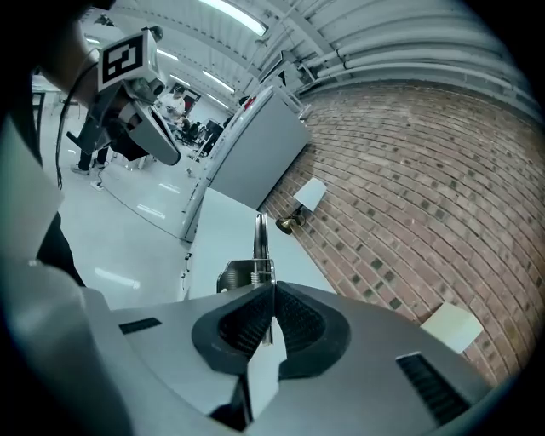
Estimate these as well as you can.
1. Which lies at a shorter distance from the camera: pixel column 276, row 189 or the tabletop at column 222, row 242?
tabletop at column 222, row 242
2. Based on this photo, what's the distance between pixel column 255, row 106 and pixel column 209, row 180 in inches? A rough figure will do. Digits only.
26
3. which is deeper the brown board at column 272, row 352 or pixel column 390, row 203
not in this picture
